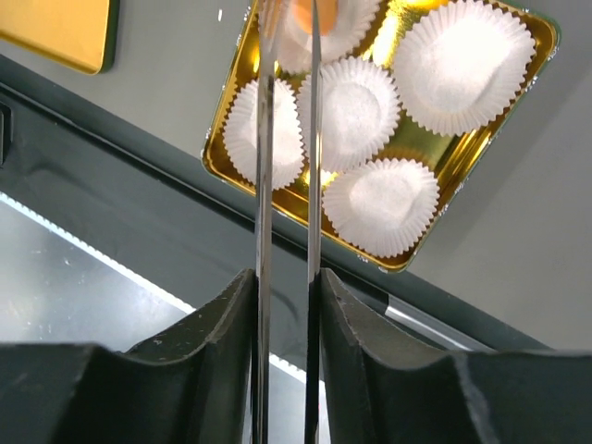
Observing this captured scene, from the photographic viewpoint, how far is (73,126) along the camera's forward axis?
37.6cm

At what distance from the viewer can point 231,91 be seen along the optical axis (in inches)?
10.37

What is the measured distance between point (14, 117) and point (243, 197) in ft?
0.892

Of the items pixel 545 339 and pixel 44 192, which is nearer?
pixel 545 339

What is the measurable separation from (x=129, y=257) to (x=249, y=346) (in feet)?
1.062

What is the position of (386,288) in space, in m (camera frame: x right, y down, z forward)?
(0.083, 0.058, 0.332)

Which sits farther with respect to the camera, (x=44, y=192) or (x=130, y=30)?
(x=44, y=192)

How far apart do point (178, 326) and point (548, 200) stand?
0.269 m

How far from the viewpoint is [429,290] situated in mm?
317

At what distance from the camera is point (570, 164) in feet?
0.795

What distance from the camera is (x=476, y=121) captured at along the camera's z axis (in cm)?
22.4

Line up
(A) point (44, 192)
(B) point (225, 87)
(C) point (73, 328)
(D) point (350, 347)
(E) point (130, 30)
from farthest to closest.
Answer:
(C) point (73, 328) → (A) point (44, 192) → (E) point (130, 30) → (B) point (225, 87) → (D) point (350, 347)

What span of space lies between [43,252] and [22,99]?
0.587 ft

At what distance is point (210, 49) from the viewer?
0.965ft

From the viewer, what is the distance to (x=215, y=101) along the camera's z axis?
0.308 metres

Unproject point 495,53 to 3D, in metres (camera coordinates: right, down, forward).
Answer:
(0.115, -0.099, 0.207)

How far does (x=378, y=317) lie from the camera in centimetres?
9.4
